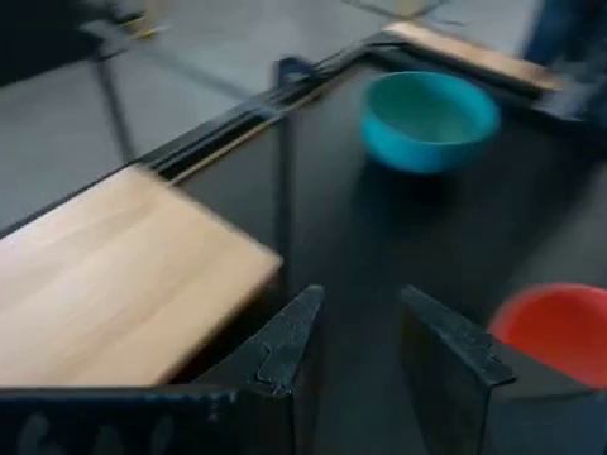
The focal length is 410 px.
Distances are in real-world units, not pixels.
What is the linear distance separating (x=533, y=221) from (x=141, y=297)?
1.309 feet

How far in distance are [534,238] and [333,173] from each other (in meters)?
0.232

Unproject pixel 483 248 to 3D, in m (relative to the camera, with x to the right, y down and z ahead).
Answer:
(0.185, 0.021, 0.411)

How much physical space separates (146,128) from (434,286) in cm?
195.5

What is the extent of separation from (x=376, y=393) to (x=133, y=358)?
0.179 metres

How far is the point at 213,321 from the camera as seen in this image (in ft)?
0.992

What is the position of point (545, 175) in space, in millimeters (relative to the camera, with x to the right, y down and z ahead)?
(300, -65, 491)

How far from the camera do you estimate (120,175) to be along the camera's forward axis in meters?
0.409

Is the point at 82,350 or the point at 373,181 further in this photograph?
the point at 373,181

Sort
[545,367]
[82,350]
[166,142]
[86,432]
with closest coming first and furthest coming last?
[86,432]
[545,367]
[82,350]
[166,142]

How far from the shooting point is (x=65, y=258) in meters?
0.340

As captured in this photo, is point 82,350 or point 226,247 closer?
point 82,350

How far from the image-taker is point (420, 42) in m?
0.705

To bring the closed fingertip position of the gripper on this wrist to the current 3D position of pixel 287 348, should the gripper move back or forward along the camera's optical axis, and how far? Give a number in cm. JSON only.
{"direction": "back", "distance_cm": 3.9}

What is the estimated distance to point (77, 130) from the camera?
79.12 inches

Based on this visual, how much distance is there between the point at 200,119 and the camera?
2.093 m

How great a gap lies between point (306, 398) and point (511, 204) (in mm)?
454

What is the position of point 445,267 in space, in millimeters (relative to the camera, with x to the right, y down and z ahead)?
(140, 39, 394)

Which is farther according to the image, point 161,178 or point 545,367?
point 161,178

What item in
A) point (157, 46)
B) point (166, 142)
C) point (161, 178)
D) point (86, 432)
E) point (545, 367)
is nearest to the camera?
point (86, 432)

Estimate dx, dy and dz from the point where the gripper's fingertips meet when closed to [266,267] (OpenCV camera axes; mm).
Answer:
(-45, 12, 227)

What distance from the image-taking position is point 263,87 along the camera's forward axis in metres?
2.305

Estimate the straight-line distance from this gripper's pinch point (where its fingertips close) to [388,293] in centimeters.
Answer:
27.5

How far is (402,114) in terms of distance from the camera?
0.525 meters

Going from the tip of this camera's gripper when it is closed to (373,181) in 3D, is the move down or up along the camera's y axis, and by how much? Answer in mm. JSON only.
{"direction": "up", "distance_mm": 74}

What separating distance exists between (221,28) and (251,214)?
2.816 meters

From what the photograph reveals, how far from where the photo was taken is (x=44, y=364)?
28.0 cm
